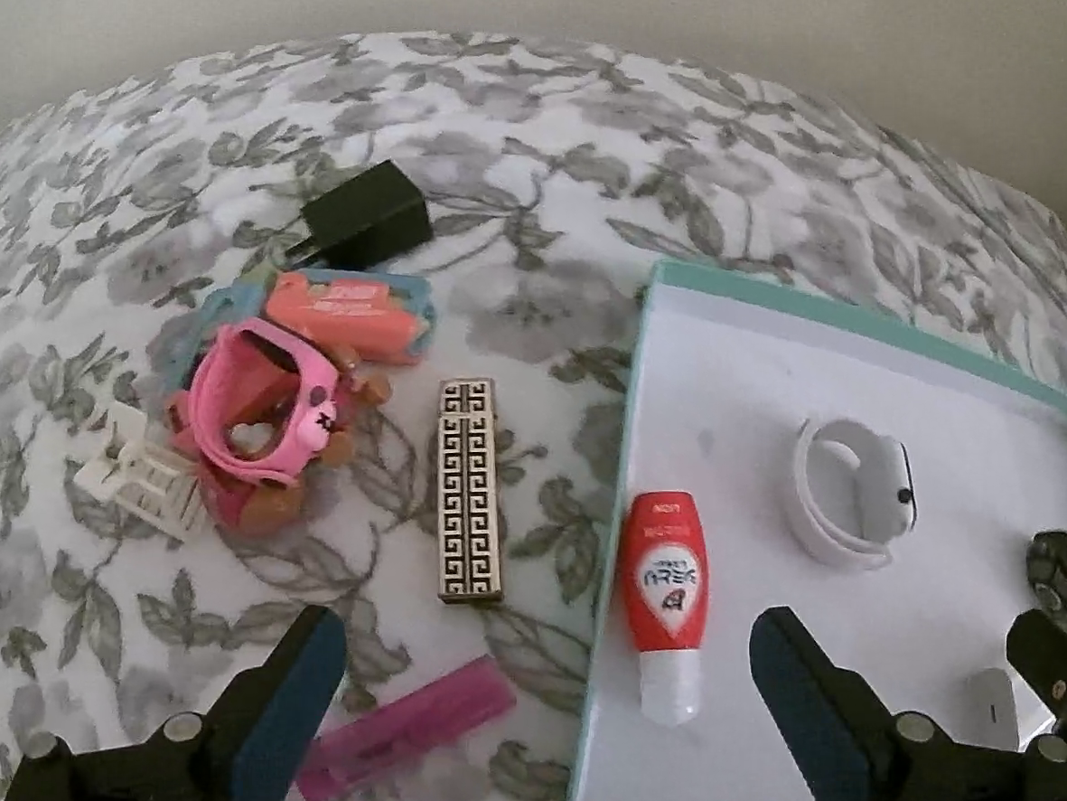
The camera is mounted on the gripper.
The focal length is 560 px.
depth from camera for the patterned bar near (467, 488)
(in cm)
approximately 18.9 cm

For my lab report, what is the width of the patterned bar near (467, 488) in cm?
approximately 2.0 cm

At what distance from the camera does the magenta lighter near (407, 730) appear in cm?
approximately 16.1 cm

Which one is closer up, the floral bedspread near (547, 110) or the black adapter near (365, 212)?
the black adapter

